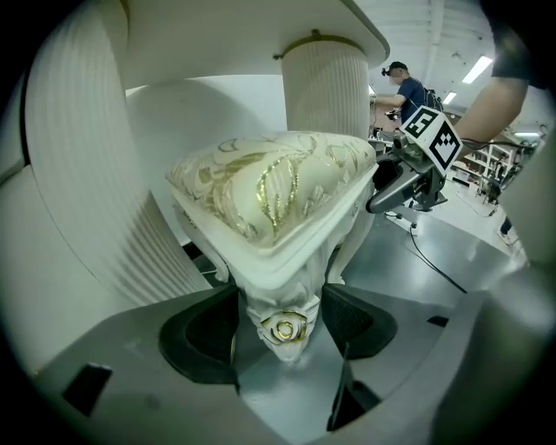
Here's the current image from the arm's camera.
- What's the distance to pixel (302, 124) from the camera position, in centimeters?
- 32.4 cm
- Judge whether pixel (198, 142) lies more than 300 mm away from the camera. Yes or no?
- yes
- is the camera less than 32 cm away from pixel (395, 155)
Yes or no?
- yes
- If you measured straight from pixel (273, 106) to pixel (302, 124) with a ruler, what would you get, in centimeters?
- 40.9 cm
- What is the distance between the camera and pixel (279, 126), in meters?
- 0.631 m
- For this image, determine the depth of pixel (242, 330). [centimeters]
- 30.0 cm
